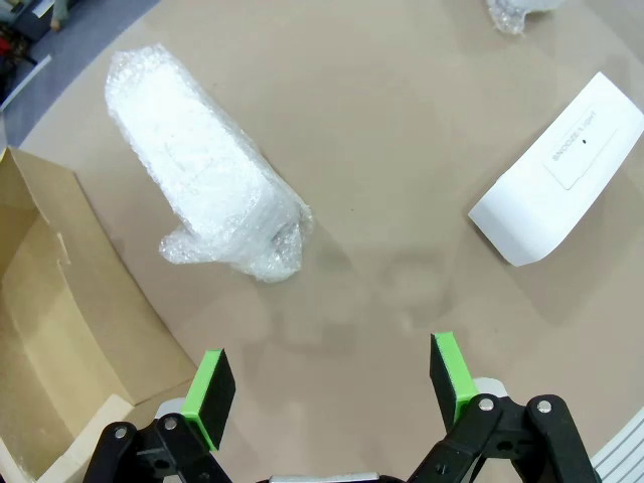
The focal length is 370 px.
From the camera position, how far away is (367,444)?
0.23 metres

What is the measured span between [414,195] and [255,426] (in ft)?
0.67

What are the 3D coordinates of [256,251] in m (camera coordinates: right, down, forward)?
(-0.041, 0.003, 0.214)

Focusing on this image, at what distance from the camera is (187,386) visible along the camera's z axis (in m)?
0.24

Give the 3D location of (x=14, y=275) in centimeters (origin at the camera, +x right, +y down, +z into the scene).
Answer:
(-34.3, 3.1, 29.8)

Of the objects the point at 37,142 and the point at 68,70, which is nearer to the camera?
the point at 37,142

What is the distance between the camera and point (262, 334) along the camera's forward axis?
25.3cm

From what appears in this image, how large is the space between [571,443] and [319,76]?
0.913ft

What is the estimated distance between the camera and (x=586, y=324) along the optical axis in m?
0.22

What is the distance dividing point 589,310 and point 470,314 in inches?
3.81

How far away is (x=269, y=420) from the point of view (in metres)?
0.25

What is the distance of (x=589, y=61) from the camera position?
232 millimetres

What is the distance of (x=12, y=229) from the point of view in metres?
0.27

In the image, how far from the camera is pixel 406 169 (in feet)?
0.82

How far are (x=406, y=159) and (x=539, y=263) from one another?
0.12 metres

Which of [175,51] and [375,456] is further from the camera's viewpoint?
[175,51]

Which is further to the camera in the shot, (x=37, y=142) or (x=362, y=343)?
(x=37, y=142)
